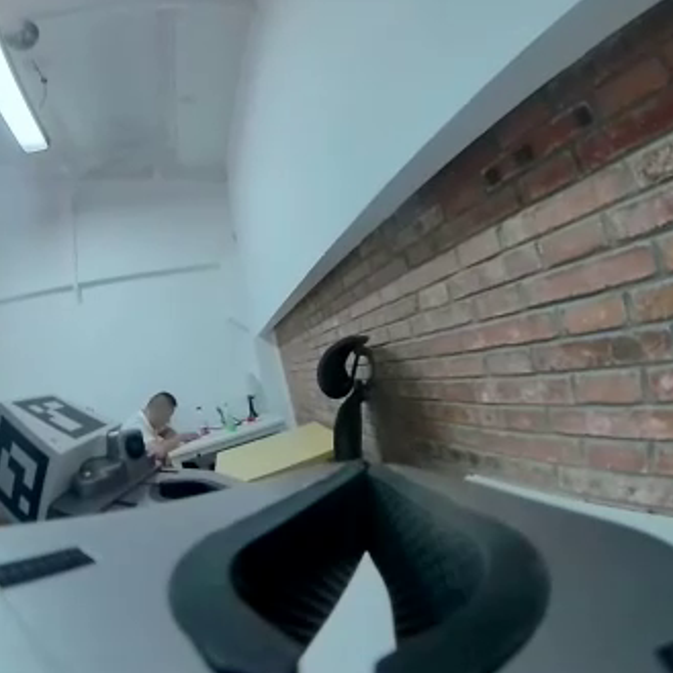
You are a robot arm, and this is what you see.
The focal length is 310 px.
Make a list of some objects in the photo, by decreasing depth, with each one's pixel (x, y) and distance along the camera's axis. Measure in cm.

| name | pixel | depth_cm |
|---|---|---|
| yellow board | [309, 442] | 138.0 |
| black desk fan | [344, 371] | 85.2 |

